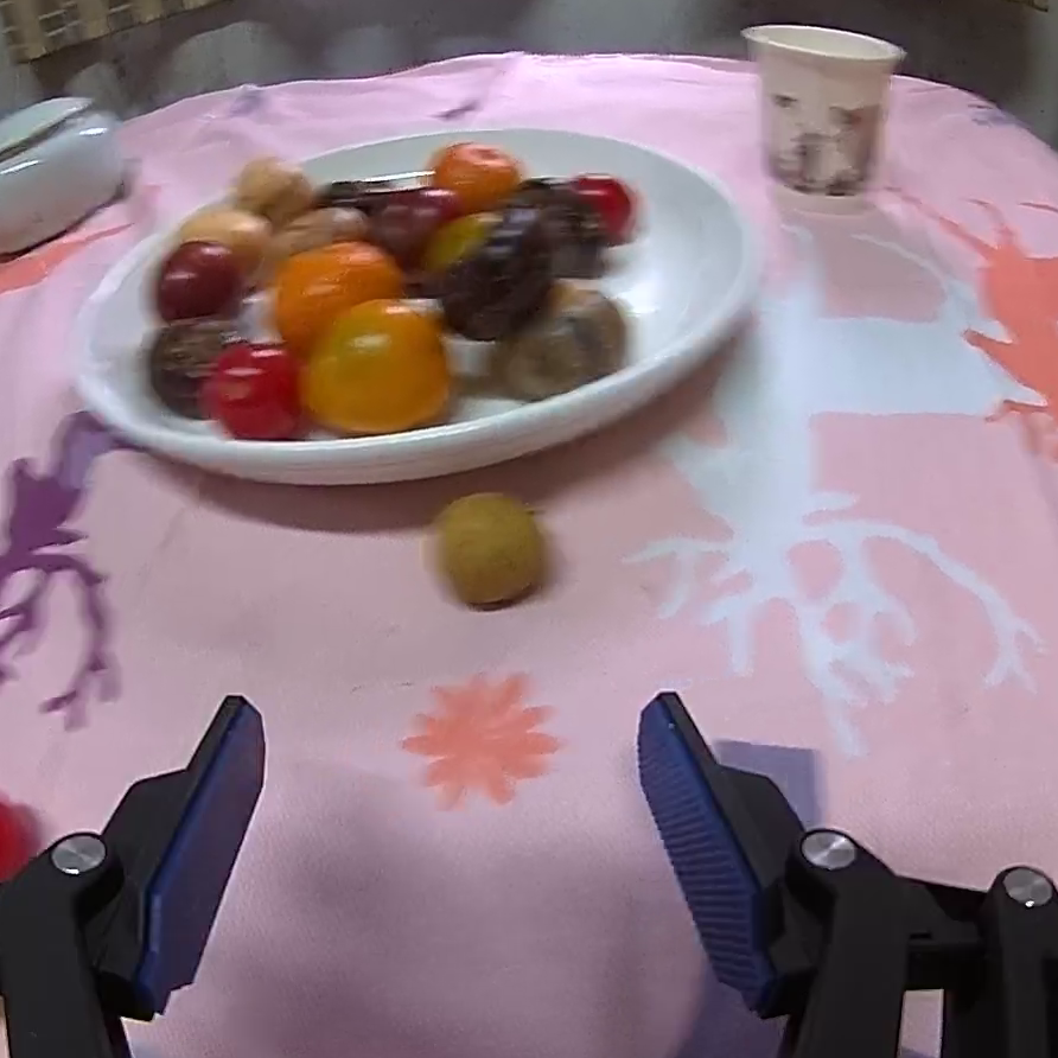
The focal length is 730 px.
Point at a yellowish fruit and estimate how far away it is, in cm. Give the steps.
Location: (488, 543)
Edge pixels: (479, 493), (501, 604)
Size in pixels = √((501 − 479)² + (604 − 493)²) = 113 px
Real size ≈ 2.6 cm
Distance = focal length × real size / size in pixels = 730 × 2.6 / 113 = 16.8 cm
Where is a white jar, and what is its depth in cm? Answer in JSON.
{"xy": [46, 163], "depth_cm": 39.2}
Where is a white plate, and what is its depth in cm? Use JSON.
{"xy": [686, 281], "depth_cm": 24.5}
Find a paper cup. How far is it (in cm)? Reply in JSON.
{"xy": [823, 83], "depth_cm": 24.2}
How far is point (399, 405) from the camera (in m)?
0.197
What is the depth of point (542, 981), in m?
0.116
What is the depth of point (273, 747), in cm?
15.8
